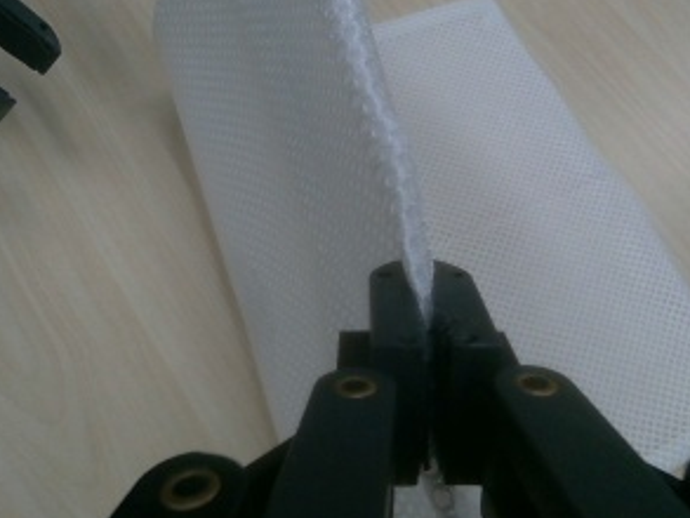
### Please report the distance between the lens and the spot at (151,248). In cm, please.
24.3 centimeters.

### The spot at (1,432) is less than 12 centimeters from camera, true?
No.

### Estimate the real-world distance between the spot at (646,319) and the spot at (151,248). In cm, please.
25.1 centimeters.

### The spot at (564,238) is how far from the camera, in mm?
272 millimeters.

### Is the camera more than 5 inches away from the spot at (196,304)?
Yes.

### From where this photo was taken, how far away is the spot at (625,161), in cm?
29.3 centimeters.

